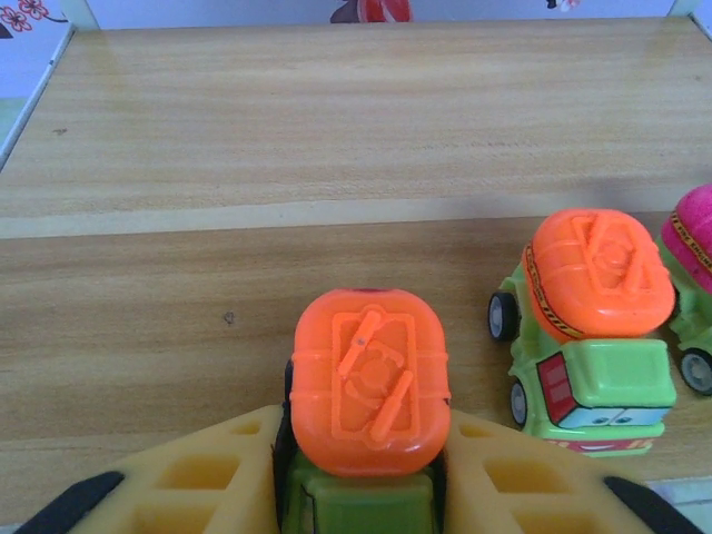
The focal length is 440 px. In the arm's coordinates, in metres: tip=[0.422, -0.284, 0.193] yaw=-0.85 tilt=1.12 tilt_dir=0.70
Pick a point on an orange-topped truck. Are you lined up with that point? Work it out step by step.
Orange-topped truck: pixel (369, 384)
Where the gripper would land if it went straight down: (361, 403)
Error right in the picture ≈ 0.000 m
Error up in the picture ≈ -0.006 m (as if seen from straight overhead; perspective puts the point's pixel above the landing spot)
Picture right, in the arm's axes = (cos(yaw), sin(yaw)) = (cos(-0.85), sin(-0.85)) = (0.660, -0.751)
Picture up, in the arm's axes = (-sin(yaw), cos(yaw)) = (0.751, 0.660)
Move = error right × picture right + error up × picture up = 0.000 × (0.660, -0.751) + (-0.006) × (0.751, 0.660) = (-0.005, -0.004) m
Target = tip + move = (0.422, -0.284) + (-0.005, -0.004) = (0.417, -0.288) m
Length of the move = √((-0.005)² + (-0.004)²) = 0.006 m
Lined up (within 0.02 m)? 0.006 < 0.02, so yes
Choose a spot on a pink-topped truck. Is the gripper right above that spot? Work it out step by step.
Pink-topped truck: pixel (695, 250)
Where the gripper would land if it went straight down: (361, 403)
Error right in the picture ≈ 0.079 m
Error up in the picture ≈ 0.033 m
Picture right, in the arm's axes = (cos(yaw), sin(yaw)) = (cos(-0.85), sin(-0.85)) = (0.660, -0.751)
Picture up, in the arm's axes = (-sin(yaw), cos(yaw)) = (0.751, 0.660)
Move = error right × picture right + error up × picture up = 0.079 × (0.660, -0.751) + 0.033 × (0.751, 0.660) = (0.077, -0.038) m
Target = tip + move = (0.422, -0.284) + (0.077, -0.038) = (0.499, -0.322) m
Length of the move = √(0.077² + (-0.038)²) = 0.086 m
Lined up (within 0.02 m)? 0.086 ≥ 0.02, so no
